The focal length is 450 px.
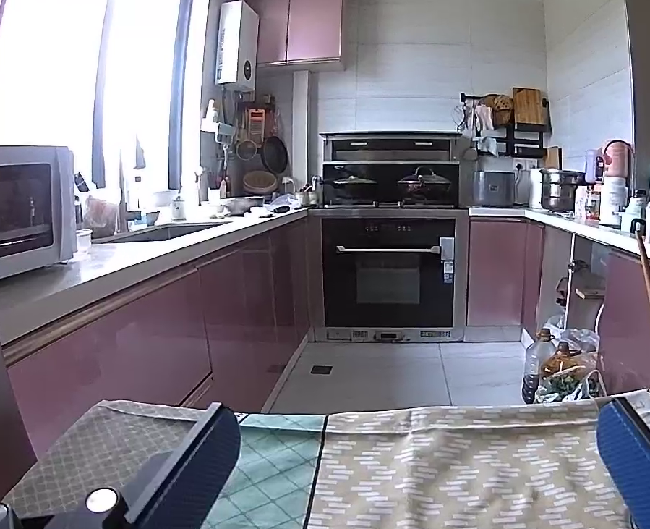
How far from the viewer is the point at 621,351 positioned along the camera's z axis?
1.174m

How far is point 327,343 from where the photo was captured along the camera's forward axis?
2622 mm

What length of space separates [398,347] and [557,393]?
1279 mm

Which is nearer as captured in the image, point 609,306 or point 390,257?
point 609,306

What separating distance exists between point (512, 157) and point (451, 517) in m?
2.879

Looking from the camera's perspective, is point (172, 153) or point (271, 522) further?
point (172, 153)

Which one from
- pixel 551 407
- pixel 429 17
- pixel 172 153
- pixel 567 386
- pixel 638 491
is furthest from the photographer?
pixel 429 17

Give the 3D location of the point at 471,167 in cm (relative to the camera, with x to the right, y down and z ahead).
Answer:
(95.7, -65.3, 279.7)

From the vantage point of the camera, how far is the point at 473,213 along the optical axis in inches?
92.62

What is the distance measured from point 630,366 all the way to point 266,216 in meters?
1.553

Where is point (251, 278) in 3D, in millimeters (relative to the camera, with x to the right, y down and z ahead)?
(-281, 53, 1690)

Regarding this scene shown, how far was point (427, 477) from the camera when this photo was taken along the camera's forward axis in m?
0.317

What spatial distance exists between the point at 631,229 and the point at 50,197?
5.479 feet

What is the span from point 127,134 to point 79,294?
37.27 inches

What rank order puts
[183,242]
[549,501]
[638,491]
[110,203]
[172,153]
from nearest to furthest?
[638,491], [549,501], [183,242], [110,203], [172,153]

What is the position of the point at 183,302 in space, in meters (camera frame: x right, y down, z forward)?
(-0.368, 0.092, 1.106)

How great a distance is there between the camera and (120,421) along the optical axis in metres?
0.412

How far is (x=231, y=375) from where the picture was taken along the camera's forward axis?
1.418m

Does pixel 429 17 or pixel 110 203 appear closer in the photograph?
pixel 110 203

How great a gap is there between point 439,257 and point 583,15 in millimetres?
1664

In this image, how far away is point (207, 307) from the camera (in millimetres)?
1261

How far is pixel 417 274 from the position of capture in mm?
2494

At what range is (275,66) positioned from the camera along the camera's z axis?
107.34 inches
